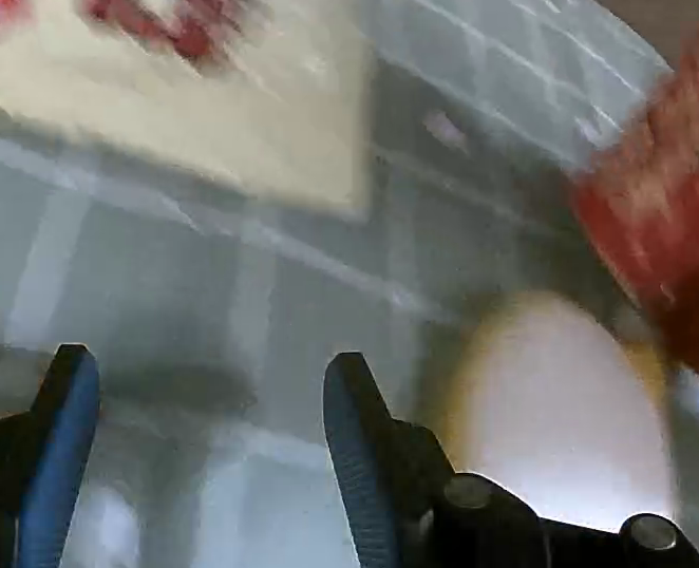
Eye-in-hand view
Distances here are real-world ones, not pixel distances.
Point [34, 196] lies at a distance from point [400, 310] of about 4.0 inches.
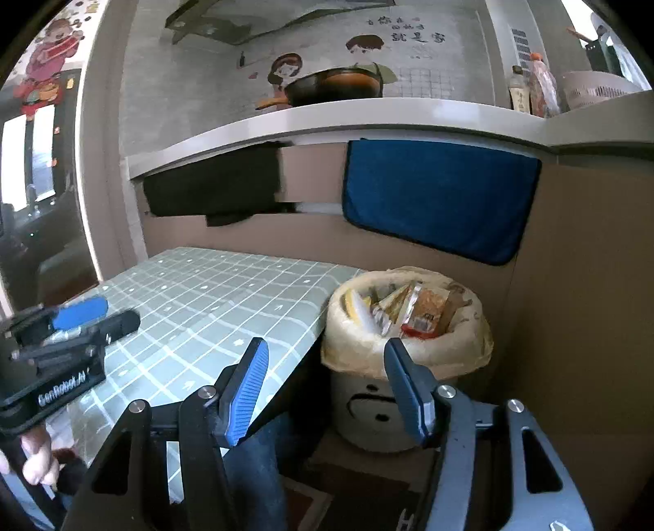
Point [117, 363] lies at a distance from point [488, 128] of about 26.7 inches.
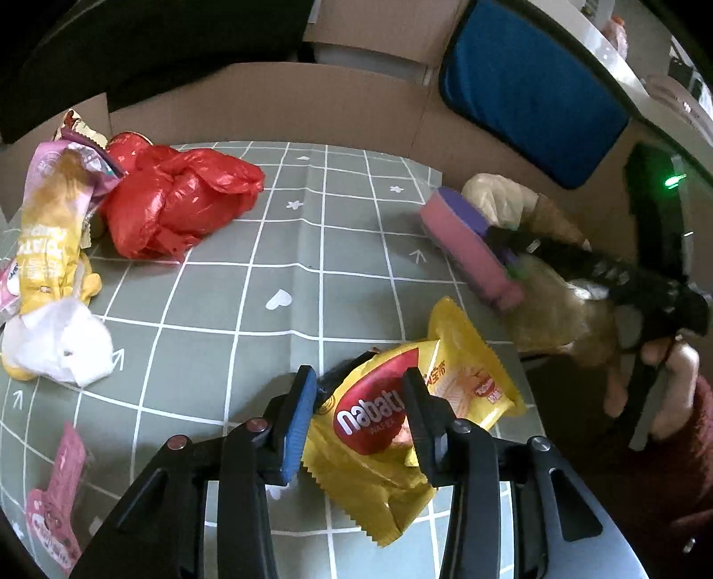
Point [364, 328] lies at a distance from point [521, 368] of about 4.4 inches.
